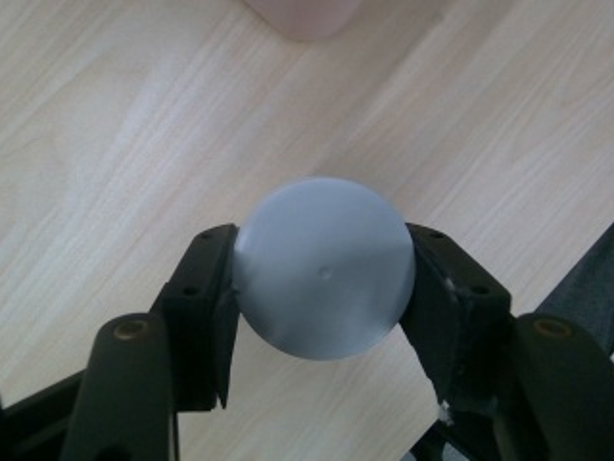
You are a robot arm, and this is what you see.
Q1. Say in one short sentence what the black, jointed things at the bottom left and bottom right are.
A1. They are the fingers of a gripper.

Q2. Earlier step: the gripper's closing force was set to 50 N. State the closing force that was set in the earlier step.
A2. 50 N

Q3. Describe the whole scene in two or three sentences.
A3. A black two-fingered gripper holds a round, grey, flat-topped object above or on a pale wood-grain surface. Part of a pinkish object shows at the top edge, and something dark is visible at the lower right.

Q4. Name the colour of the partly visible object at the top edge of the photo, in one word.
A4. Pink

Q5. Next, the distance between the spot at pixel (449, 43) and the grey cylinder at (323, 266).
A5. 17 centimetres

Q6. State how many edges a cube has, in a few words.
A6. Twelve edges

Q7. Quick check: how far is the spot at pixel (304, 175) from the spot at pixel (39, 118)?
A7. 13 centimetres

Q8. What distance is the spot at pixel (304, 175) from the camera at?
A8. 21 centimetres

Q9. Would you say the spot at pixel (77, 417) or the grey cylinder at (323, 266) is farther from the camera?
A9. The grey cylinder at (323, 266)

